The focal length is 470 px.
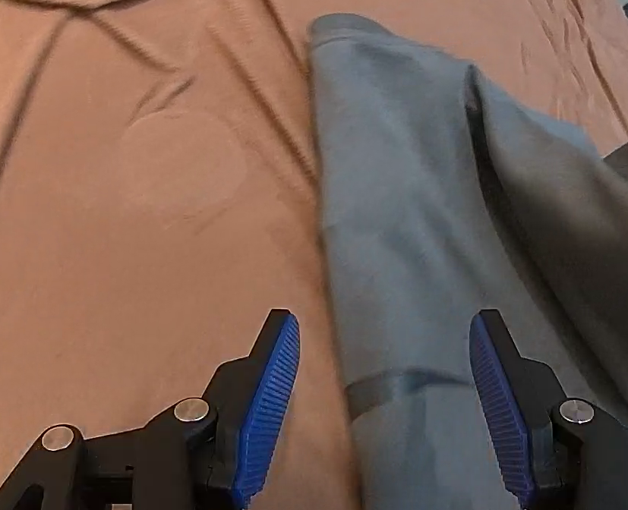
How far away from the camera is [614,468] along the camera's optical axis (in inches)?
2.18

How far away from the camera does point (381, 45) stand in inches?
8.96

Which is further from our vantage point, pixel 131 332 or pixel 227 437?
pixel 131 332

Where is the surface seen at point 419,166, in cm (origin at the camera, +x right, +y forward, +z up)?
(5.1, 22.0, 4.2)

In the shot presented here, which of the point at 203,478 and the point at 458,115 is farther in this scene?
the point at 458,115

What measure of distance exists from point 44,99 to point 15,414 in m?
0.118

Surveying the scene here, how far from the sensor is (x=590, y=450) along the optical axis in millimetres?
61

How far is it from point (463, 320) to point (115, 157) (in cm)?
16.4

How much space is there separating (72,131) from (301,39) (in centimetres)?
13.4

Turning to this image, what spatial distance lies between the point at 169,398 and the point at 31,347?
0.168 ft

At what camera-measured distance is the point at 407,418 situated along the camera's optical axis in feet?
0.574

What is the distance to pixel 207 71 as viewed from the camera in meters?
0.202

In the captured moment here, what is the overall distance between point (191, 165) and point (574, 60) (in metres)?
0.457

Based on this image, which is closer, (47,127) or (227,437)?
(227,437)

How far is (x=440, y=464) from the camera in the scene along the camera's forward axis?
17.4 cm

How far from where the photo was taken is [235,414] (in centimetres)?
8.1

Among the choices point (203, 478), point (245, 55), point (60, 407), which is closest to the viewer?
point (203, 478)

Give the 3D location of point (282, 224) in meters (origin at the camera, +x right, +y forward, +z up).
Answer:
(-0.013, 0.196, 0.013)

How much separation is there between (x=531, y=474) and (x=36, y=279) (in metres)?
0.154

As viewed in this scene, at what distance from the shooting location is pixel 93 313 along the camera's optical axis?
14.9 centimetres

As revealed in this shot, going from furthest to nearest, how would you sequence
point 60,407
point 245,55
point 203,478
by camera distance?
1. point 245,55
2. point 60,407
3. point 203,478

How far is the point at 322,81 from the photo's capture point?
217 mm

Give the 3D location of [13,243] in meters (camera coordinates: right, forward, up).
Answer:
(-0.107, 0.141, 0.001)
